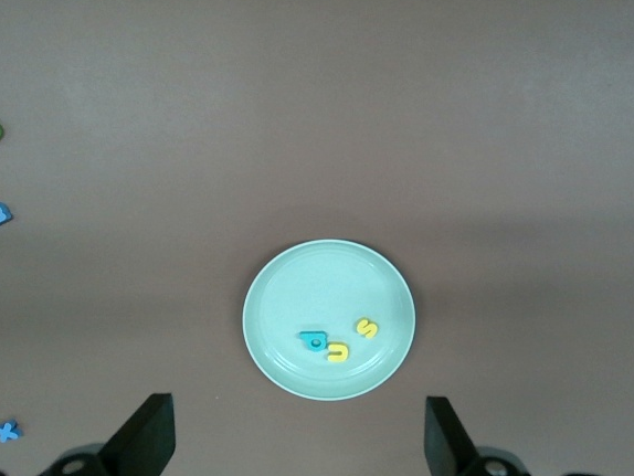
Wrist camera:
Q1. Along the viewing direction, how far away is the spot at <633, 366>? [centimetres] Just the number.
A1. 51

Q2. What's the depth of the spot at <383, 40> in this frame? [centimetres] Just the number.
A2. 45

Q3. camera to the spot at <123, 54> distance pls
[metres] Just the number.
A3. 0.46

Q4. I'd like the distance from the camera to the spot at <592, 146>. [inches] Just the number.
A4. 18

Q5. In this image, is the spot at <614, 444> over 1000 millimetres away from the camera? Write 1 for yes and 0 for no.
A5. 0

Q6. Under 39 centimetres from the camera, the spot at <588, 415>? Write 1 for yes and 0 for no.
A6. 0

